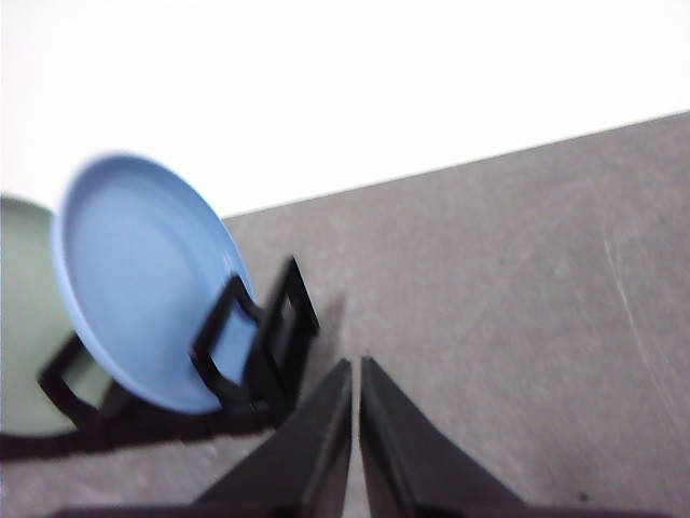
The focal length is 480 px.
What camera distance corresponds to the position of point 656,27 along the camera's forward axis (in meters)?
0.623

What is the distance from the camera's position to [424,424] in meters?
0.087

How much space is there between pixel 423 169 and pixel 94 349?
55.0 cm

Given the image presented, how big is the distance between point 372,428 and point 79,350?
1.255ft

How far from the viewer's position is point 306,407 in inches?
3.71

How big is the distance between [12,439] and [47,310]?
107 mm

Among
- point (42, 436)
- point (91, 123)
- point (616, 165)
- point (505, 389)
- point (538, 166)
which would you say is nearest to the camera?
point (505, 389)

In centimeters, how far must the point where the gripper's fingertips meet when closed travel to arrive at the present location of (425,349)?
27.7

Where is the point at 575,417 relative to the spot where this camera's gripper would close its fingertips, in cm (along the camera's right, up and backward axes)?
(13.5, -6.8, -17.7)

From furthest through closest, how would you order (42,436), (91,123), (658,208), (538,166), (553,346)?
(91,123) → (538,166) → (658,208) → (42,436) → (553,346)

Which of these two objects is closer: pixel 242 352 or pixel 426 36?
pixel 242 352

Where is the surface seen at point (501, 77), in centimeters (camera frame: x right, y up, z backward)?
(20.2, 24.6, -66.5)

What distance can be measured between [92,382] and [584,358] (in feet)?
1.277

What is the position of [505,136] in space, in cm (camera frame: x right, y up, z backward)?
(21.8, 17.5, -70.4)

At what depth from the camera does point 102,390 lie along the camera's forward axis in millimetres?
415

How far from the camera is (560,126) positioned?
0.692 meters

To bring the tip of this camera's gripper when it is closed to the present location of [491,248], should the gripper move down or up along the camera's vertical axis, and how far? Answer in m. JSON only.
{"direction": "up", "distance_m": 0.039}

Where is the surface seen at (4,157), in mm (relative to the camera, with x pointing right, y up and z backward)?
(-549, 158, -767)

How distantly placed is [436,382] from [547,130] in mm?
486

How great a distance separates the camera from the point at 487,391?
1.102 ft

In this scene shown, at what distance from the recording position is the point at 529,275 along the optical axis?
0.438m

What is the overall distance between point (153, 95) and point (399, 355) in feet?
1.801

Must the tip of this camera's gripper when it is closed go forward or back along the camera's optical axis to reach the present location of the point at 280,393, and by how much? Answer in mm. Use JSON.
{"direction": "forward", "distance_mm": 219}

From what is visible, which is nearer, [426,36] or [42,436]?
[42,436]

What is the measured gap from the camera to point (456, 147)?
715mm

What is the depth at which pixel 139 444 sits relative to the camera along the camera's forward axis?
37.9cm
